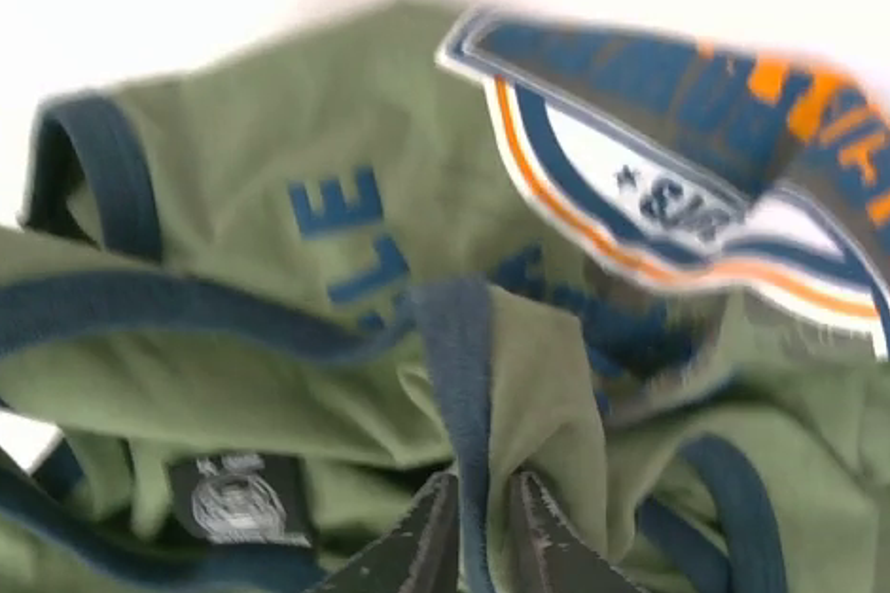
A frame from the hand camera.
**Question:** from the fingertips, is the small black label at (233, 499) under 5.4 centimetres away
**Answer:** no

